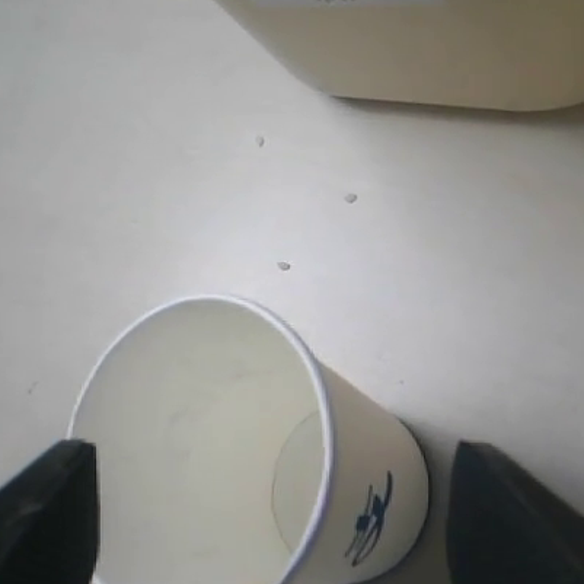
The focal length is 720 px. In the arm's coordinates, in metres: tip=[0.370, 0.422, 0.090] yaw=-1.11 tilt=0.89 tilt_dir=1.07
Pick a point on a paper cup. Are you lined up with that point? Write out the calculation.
Paper cup: at (261, 484)
Where the gripper would land, going straight down: (338, 498)
Gap right in the image: about -0.074 m
Gap up in the image: about 0.011 m
Image right, in the arm's axes = (cos(yaw), sin(yaw)) = (cos(-1.11), sin(-1.11)) = (0.445, -0.896)
Image up, in the arm's axes = (-sin(yaw), cos(yaw)) = (0.896, 0.445)
Move = gap right * image right + gap up * image up = -0.074 * (0.445, -0.896) + 0.011 * (0.896, 0.445) = (-0.023, 0.071) m
Goal = tip + move = (0.370, 0.422) + (-0.023, 0.071) = (0.347, 0.493) m
Length of the move = sqrt((-0.023)^2 + 0.071^2) = 0.075 m
Lined up (within 0.02 m)? 0.075 >= 0.02, so no
